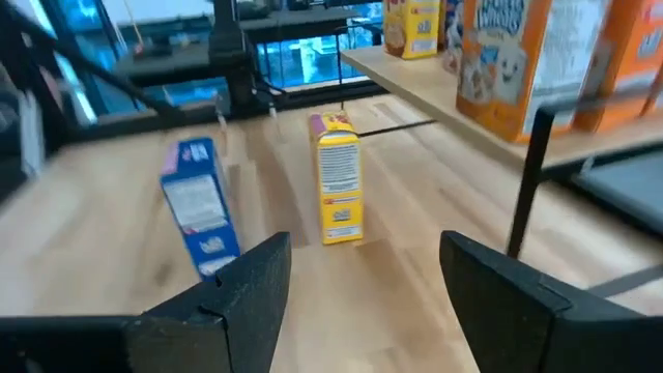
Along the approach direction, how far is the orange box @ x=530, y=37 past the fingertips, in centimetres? 10.0
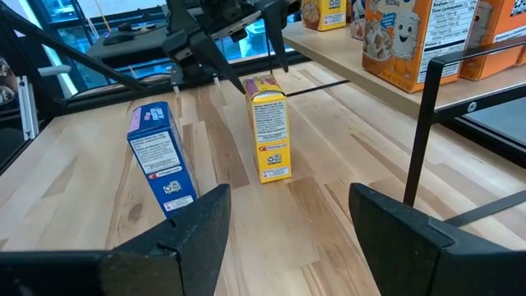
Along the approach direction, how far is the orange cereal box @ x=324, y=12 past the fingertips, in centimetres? 35.0
